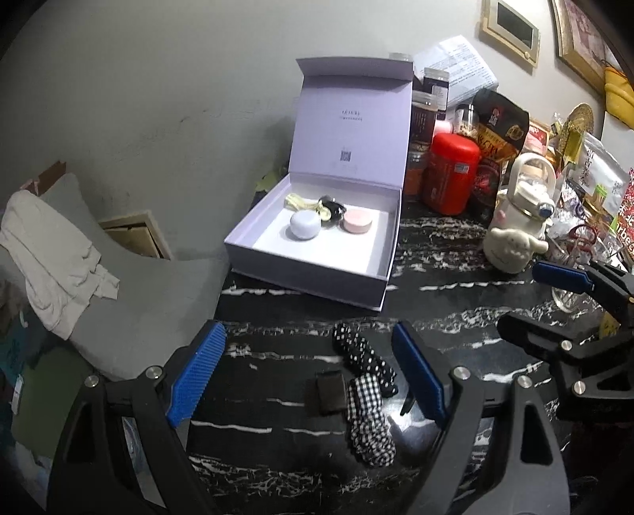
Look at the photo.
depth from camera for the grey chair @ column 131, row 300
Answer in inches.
~25.2 in

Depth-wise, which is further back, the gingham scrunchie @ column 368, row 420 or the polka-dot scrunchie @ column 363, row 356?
the polka-dot scrunchie

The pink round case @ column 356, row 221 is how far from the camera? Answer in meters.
~0.401 m

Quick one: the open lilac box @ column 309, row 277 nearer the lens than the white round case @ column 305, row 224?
yes

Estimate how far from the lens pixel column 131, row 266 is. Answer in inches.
~28.0 in

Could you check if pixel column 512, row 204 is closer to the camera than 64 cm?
yes

